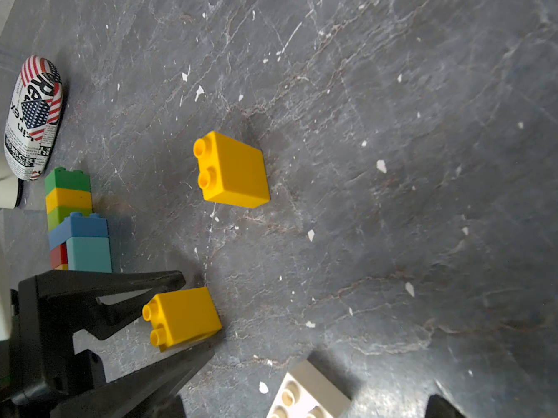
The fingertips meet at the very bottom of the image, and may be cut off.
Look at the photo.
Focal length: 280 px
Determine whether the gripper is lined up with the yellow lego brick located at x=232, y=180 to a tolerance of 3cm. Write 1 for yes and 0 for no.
0
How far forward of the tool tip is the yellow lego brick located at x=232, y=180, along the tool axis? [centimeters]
8.7cm
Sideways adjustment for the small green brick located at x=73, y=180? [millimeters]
256mm left
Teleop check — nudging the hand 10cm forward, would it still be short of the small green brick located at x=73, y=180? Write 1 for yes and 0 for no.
1
